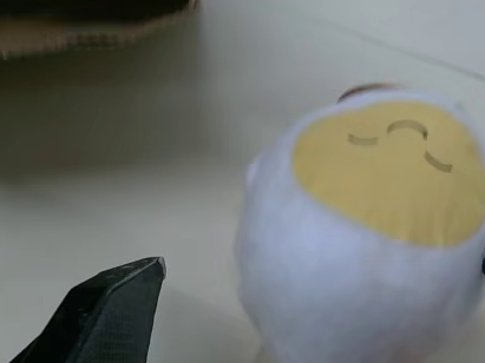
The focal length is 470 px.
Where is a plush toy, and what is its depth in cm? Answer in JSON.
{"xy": [365, 231], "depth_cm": 8.8}
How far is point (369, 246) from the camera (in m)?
0.087
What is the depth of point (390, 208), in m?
0.092
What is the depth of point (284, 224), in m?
0.094
